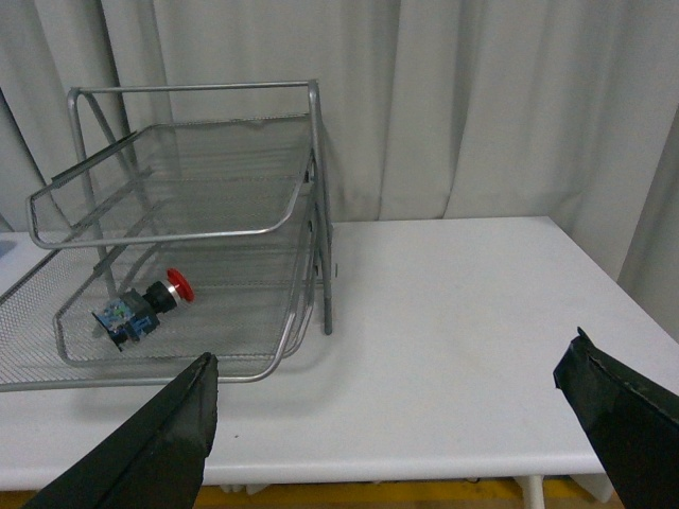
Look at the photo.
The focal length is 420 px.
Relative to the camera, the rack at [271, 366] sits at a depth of 318 mm.
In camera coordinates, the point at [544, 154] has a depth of 676 mm.
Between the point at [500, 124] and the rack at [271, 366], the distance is 533 mm.
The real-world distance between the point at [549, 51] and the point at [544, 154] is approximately 155 mm.
